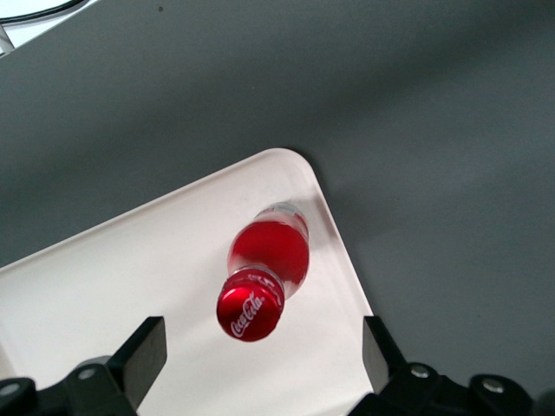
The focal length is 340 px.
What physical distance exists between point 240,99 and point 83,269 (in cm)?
22.5

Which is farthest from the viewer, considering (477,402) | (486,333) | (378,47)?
(486,333)

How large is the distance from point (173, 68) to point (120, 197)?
130 mm

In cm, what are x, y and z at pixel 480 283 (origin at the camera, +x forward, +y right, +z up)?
(31.3, 18.8, -7.1)

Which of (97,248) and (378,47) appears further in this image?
(97,248)

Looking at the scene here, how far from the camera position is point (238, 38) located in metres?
0.297

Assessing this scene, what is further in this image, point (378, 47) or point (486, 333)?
point (486, 333)

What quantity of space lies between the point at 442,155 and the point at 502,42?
10.8cm

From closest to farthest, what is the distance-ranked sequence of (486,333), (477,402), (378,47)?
1. (477,402)
2. (378,47)
3. (486,333)

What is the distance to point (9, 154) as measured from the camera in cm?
31.6

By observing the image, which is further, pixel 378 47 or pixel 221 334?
pixel 221 334

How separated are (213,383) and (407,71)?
13.73 inches

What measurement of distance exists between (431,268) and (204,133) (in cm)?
24.6

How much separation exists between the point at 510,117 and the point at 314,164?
179 millimetres

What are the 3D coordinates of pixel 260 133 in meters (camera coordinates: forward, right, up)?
(0.305, -0.019, 0.068)

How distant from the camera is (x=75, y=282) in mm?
326

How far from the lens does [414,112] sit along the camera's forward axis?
11.74 inches

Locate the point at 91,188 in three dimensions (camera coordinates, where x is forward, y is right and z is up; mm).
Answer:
(316, -181, 19)

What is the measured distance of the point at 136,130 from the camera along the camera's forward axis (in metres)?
0.309

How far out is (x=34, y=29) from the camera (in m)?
0.308

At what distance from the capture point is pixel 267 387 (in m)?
0.330

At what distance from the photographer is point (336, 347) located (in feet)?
1.055

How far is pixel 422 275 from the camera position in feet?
1.030
